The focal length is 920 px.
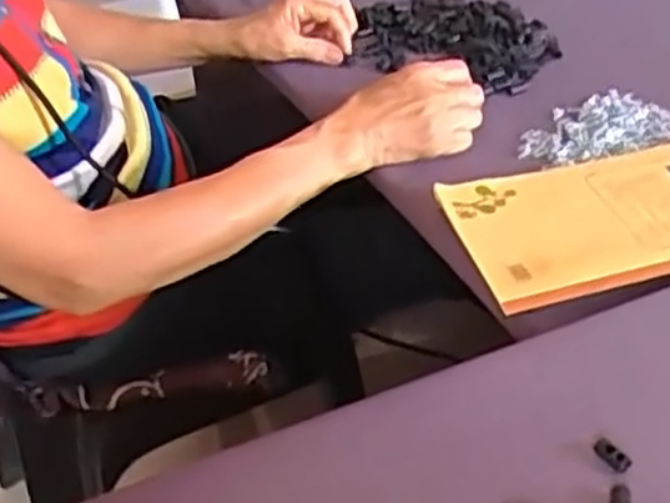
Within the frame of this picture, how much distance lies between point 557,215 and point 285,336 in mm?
276

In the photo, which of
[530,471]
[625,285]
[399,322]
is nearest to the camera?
[530,471]

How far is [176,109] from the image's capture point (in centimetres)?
105.0

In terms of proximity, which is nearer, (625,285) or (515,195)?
(625,285)

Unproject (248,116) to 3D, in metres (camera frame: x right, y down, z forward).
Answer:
(-0.093, -0.147, 1.013)

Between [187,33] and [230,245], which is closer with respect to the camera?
[230,245]

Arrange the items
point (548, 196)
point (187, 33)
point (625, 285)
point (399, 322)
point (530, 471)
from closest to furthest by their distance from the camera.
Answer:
1. point (530, 471)
2. point (625, 285)
3. point (548, 196)
4. point (399, 322)
5. point (187, 33)

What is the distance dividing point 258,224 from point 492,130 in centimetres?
20.8

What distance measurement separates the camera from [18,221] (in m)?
0.601

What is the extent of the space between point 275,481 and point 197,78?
2.014ft

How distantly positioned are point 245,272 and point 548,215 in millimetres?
254

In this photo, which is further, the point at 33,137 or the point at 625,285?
the point at 33,137

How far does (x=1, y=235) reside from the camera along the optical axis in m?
0.601

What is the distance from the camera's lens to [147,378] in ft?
2.697

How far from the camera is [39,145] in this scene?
724 millimetres

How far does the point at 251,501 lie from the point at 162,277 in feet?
0.822

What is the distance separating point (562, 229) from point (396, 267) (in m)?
0.239

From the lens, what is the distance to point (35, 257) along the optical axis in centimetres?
61.0

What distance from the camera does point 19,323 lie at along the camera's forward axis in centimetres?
79.5

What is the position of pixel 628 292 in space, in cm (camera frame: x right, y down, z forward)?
(17.7, 2.5, 54.6)

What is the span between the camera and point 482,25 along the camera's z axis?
0.917 m

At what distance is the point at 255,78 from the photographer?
947 mm

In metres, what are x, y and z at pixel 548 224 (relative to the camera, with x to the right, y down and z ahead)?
(0.146, -0.019, 0.624)
